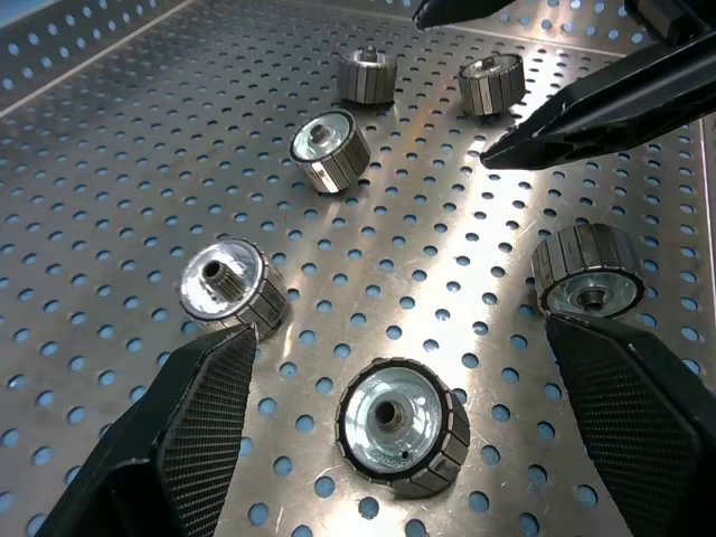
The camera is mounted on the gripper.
Is the gap between the camera and pixel (460, 404) smaller than 7 cm? (Y/N) N.
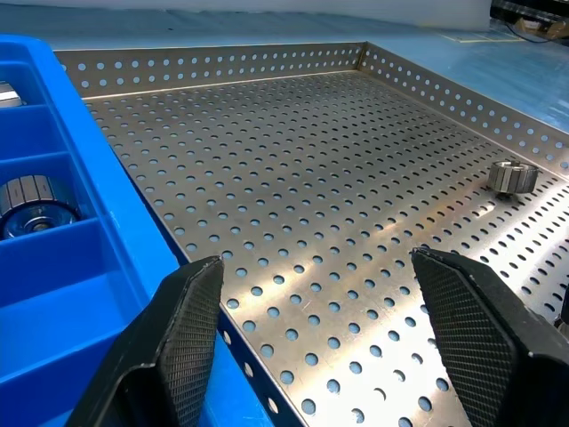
Is the gap between the camera and pixel (405, 363) smaller than 11 cm? (Y/N) N.
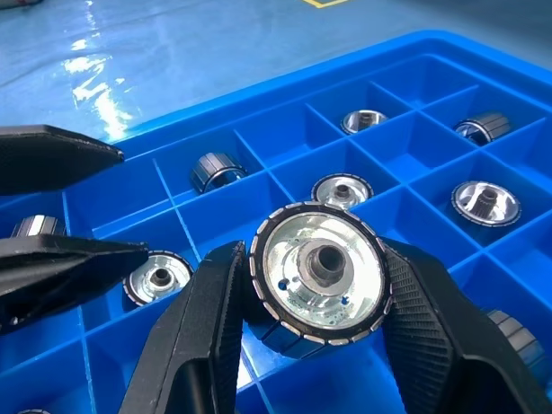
Is the gap between the camera and pixel (485, 260) smaller than 40 cm? (Y/N) Y.
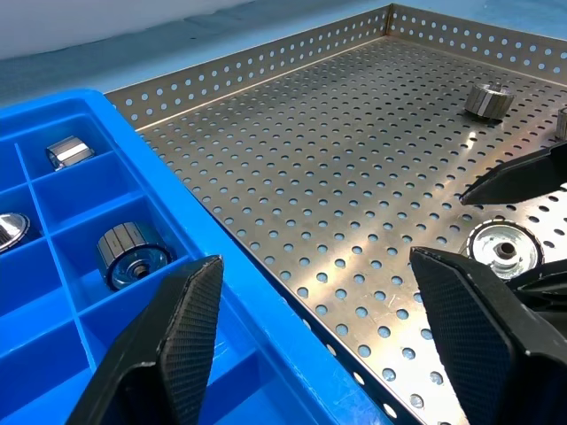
Is the gap between the camera and pixel (181, 257) smaller than 8.4 cm? (Y/N) N.
